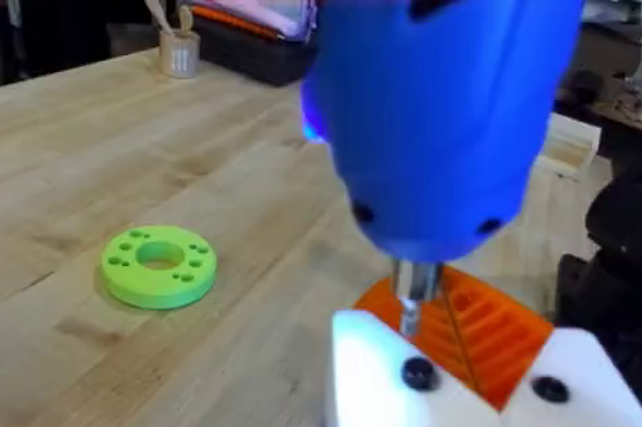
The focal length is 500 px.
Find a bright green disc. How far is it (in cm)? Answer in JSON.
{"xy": [158, 258], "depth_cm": 43.1}
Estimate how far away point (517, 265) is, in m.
0.538
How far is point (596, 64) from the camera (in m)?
1.693
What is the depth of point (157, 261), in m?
0.429
